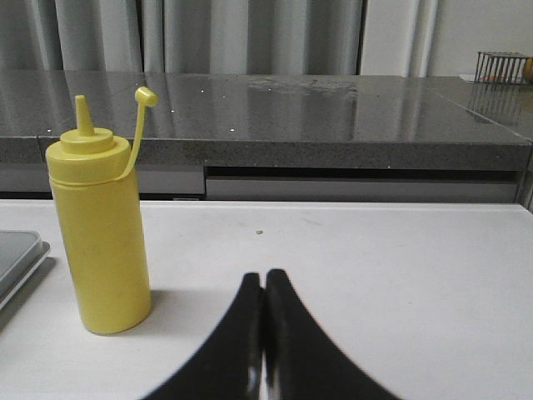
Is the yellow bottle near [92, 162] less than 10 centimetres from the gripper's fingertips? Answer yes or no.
No.
